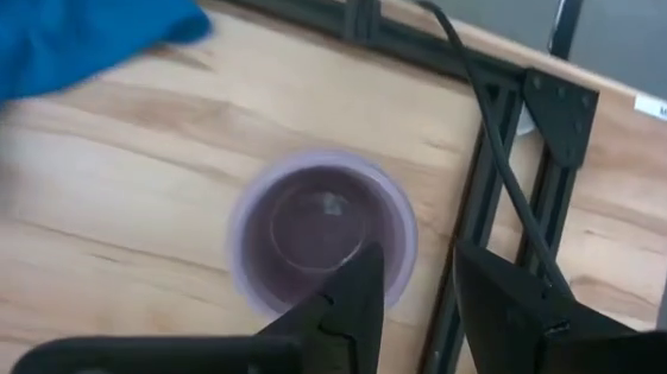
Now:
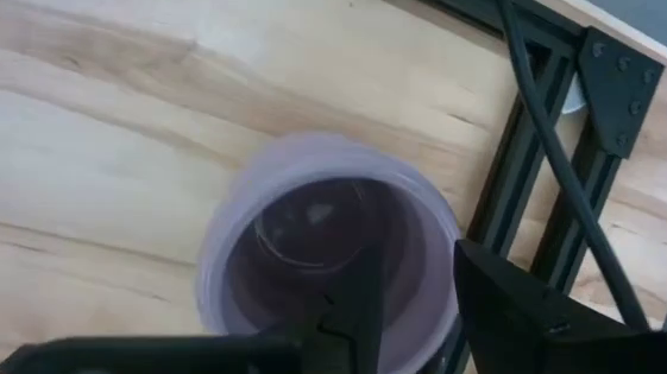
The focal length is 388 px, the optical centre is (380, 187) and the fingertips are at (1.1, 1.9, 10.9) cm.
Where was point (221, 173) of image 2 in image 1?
[249, 197]
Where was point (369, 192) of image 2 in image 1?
[362, 205]
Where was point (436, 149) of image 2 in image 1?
[418, 171]
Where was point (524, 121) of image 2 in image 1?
[486, 144]
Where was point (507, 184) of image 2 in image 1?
[476, 197]
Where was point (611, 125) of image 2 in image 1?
[560, 142]
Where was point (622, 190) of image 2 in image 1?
[589, 200]
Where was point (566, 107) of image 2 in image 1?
[519, 130]
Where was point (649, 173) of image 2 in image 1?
[612, 184]
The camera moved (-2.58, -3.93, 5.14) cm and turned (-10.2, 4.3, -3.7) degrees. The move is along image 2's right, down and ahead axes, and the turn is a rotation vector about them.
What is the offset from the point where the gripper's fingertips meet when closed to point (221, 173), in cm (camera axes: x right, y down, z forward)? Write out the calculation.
In image 1: (249, 197)
Lens distortion: small
Without the rotation = (249, 197) rotated by (10.2, -4.3, 3.7) degrees = (215, 117)
Shift in y = 117 − 173 = -56 px
Pixels from centre = 117 − 187 = -70 px
Depth = (focal length × move down − pixels from centre × move ahead) / shift = (388 × (-3.93) − (-70) × 5.14) / (-56) = (-1524.84 − (-359.8)) / (-56) = -1165.04 / (-56) = 20.8 cm
Right of the camera = (x − centre x) × depth / focal length = (221 − 380) × 20.8 / 388 = -8.5 cm
Down from the camera = (y − centre y) × depth / focal length = (173 − 187) × 20.8 / 388 = -0.8 cm
From the fingertips = (right, down, depth) − fingertips = (-8.5, -0.8, 20.8) − (1.1, 1.9, 10.9) = (-9.6, -2.7, 9.9) cm
If I closed now, would that point be between the fingertips? no
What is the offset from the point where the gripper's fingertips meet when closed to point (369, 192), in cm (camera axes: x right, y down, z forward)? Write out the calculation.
In image 1: (362, 205)
Lens distortion: small
Without the rotation = (362, 205) rotated by (10.2, -4.3, 3.7) degrees = (333, 133)
Shift in y = 133 − 192 = -59 px
Pixels from centre = 133 − 187 = -54 px
Depth = (focal length × move down − pixels from centre × move ahead) / shift = (388 × (-3.93) − (-54) × 5.14) / (-59) = (-1524.84 − (-277.56)) / (-59) = -1247.28 / (-59) = 21.1 cm
Right of the camera = (x − centre x) × depth / focal length = (369 − 380) × 21.1 / 388 = -0.6 cm
Down from the camera = (y − centre y) × depth / focal length = (192 − 187) × 21.1 / 388 = 0.3 cm
From the fingertips = (right, down, depth) − fingertips = (-0.6, 0.3, 21.1) − (1.1, 1.9, 10.9) = (-1.7, -1.6, 10.2) cm
If I closed now, would that point be between the fingertips? no
